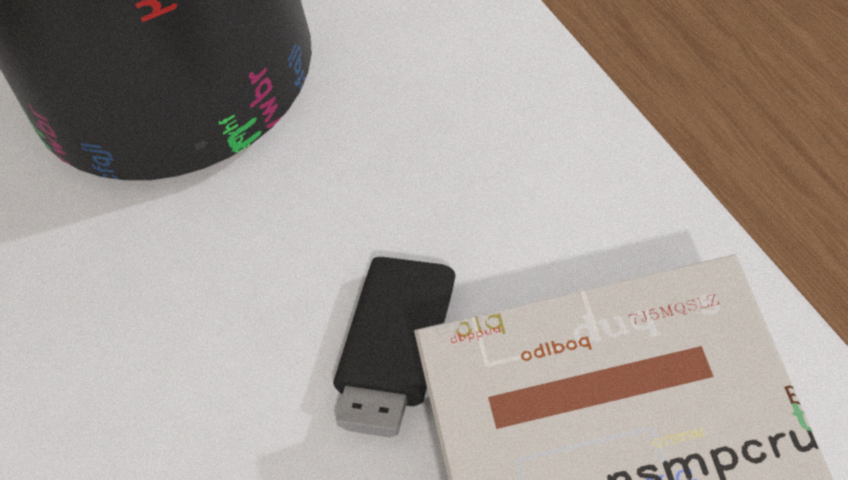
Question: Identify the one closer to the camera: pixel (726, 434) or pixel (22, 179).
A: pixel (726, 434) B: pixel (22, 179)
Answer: A

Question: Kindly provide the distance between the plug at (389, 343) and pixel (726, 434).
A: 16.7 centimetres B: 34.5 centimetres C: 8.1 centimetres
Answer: C

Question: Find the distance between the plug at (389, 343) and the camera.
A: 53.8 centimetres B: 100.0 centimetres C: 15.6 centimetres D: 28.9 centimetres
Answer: D

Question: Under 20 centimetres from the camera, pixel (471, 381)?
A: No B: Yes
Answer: A

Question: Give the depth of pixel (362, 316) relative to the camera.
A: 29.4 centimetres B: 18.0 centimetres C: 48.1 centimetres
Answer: A

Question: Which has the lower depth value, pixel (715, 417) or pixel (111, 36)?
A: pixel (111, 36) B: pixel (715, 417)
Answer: B

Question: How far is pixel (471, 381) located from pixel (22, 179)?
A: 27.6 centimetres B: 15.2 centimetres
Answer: B

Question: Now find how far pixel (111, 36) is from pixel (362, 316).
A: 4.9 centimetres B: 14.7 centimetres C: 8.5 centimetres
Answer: C

